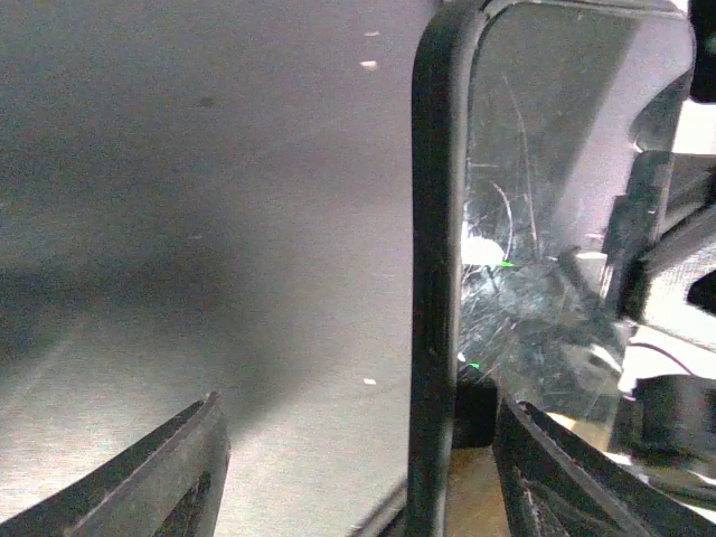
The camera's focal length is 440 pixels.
How far away from the viewer does the point at column 452, row 468 sit?
=> Somewhere near 9.0 cm.
Out of the point at column 374, row 82 and the point at column 153, row 165, which is closer in?
=> The point at column 153, row 165 is closest.
Find the depth of the point at column 236, row 292.
=> About 16.0 cm.
Give the depth of the point at column 403, row 367 relative to the camera.
=> 24.5 cm.
Q: distance between the point at column 374, row 82 and the point at column 452, row 468?
=> It comes to 19.7 cm.
